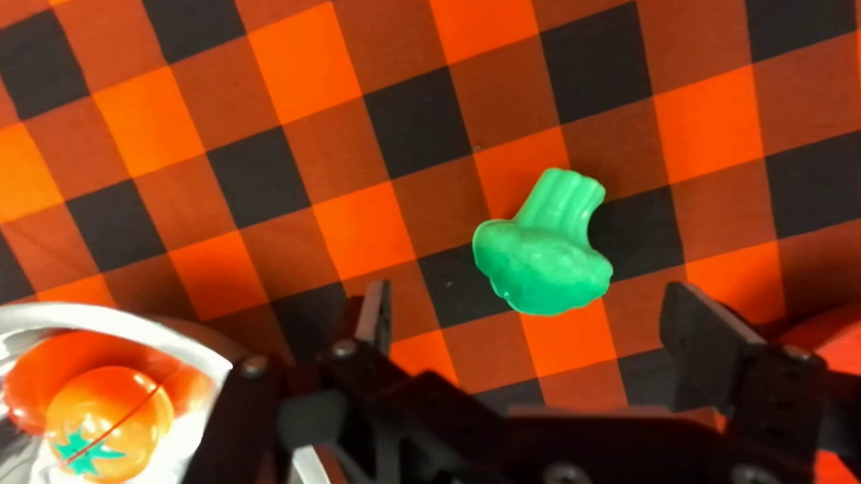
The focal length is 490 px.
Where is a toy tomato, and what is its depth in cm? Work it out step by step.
Position in the image: (110, 417)
Edges: (58, 392), (152, 453)
Size in pixels = sqrt((152 - 58)**2 + (453 - 392)**2) = 112 px
Physical size ~ 5.4 cm
Distance from the camera = focal length * physical size / size in pixels = 490 * 5.4 / 112 = 23.6 cm
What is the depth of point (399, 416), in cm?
9.0
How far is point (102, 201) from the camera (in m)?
0.25
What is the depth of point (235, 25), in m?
0.22
